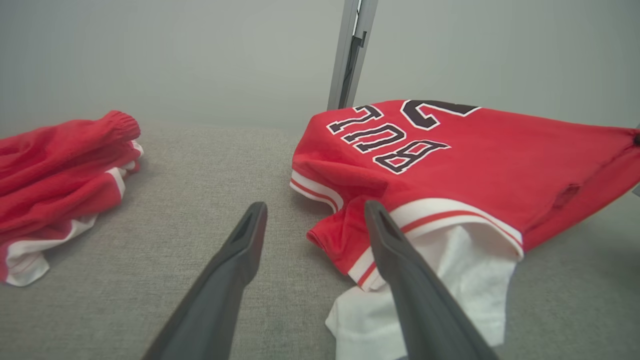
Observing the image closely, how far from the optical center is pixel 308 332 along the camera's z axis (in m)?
0.15

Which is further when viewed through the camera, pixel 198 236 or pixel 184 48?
pixel 184 48

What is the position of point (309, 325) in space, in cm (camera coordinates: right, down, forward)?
(-0.7, 8.2, 15.0)

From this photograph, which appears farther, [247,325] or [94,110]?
[94,110]

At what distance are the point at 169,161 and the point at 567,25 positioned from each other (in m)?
0.93

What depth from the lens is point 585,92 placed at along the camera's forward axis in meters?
0.68

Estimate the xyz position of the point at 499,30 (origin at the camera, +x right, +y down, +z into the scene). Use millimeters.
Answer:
(439, -398, 574)

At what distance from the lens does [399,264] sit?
0.07 metres

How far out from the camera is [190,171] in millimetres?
252

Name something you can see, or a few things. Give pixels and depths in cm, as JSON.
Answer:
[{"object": "tabletop", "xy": [199, 175], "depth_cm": 24.8}, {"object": "shorts", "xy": [54, 170], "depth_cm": 15.9}]

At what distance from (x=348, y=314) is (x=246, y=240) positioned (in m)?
0.09

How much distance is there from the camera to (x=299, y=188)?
0.21 metres

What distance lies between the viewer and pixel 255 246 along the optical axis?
3.35 inches

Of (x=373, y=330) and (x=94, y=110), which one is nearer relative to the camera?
(x=373, y=330)

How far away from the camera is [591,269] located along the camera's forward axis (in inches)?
8.60

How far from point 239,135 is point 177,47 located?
36.3 centimetres

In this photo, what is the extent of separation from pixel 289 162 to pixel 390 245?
224mm

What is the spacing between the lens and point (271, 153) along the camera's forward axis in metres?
0.31
